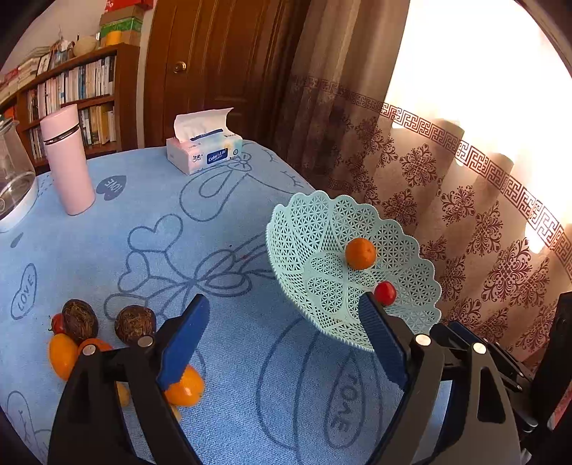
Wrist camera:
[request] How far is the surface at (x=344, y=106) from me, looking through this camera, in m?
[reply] 0.762 metres.
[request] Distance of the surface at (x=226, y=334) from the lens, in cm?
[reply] 17.8 centimetres.
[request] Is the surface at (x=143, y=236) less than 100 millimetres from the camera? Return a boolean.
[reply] False
